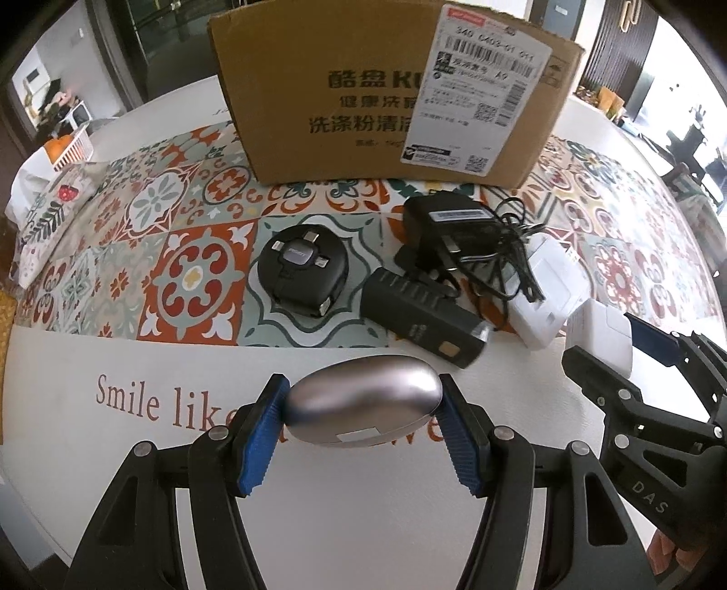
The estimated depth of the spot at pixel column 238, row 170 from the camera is 23 cm.
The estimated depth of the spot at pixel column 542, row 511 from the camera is 11 cm.
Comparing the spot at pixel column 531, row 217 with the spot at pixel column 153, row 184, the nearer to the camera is the spot at pixel column 531, row 217.
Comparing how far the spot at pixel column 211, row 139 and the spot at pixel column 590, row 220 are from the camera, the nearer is the spot at pixel column 590, row 220.
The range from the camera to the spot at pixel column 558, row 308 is 15 cm.
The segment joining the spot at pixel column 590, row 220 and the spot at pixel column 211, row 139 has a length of 44 cm.
